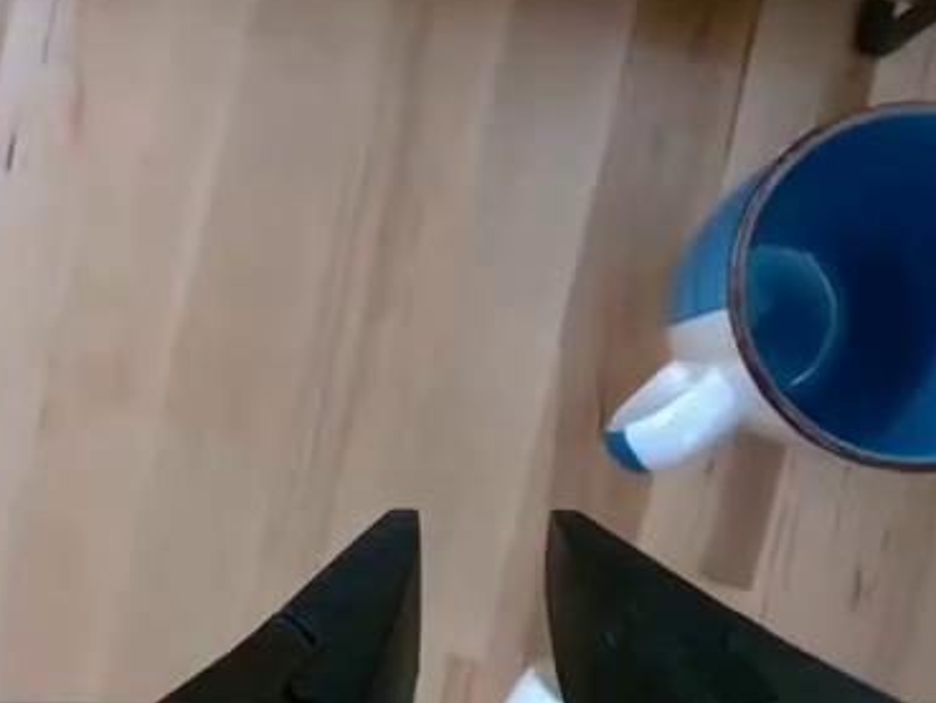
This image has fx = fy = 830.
1. Reading the picture like a line of English text, which of the handle at (681, 412) or the mug at (889, 305) would you reach last?
the mug
2. After mirroring the image left-to-right, on which side of the gripper, right or left, would the mug at (889, 305) sit?
left
